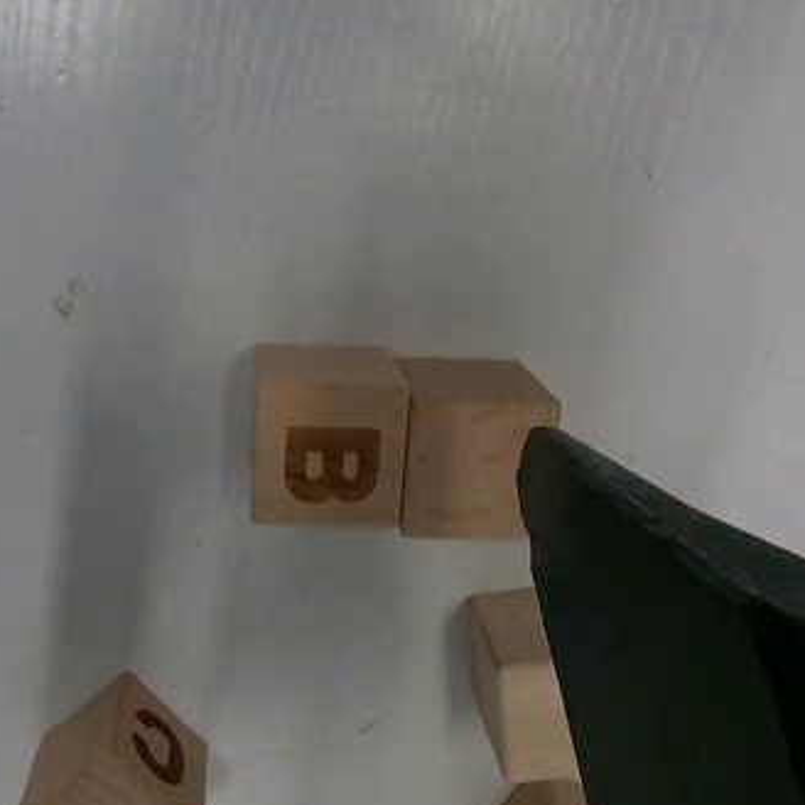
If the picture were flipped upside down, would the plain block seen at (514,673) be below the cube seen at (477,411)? No
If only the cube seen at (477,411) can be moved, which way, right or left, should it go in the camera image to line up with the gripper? Left
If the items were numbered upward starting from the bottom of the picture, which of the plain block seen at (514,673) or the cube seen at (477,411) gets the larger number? The cube
